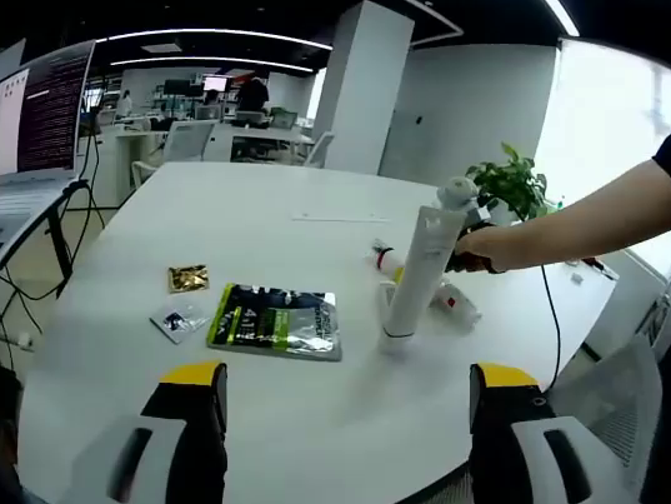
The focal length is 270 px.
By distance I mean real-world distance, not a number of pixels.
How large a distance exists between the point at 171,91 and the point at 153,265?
6148 millimetres

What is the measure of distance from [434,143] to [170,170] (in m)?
3.245

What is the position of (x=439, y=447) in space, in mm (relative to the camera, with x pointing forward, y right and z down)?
(198, 101, 198)

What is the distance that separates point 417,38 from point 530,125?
2473mm

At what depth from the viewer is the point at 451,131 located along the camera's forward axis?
287.7 centimetres

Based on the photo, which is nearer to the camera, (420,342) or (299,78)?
(420,342)

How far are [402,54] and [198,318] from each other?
3527 millimetres

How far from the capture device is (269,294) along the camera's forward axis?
0.366 metres

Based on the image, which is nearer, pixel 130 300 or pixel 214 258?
pixel 130 300

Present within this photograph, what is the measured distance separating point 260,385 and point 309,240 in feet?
1.127

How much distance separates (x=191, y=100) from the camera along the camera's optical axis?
4.492 meters

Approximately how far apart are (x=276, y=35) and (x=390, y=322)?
5.666m

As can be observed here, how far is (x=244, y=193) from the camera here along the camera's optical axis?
720mm

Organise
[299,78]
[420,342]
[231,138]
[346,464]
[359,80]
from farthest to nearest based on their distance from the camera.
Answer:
[299,78] → [359,80] → [231,138] → [420,342] → [346,464]

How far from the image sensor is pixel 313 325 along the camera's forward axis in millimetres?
328

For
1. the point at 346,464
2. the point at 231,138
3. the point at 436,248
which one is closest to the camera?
the point at 346,464

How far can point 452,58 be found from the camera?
2.664m

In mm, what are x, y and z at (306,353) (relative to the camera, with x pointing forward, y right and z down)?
(287, -34, 116)

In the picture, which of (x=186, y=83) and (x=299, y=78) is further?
(x=299, y=78)

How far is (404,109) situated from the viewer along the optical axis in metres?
3.633

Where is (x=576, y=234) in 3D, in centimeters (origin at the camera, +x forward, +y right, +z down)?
(20.5, 27.1, -1.9)

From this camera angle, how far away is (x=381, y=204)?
2.871 ft

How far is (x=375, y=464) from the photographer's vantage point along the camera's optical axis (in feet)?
0.594
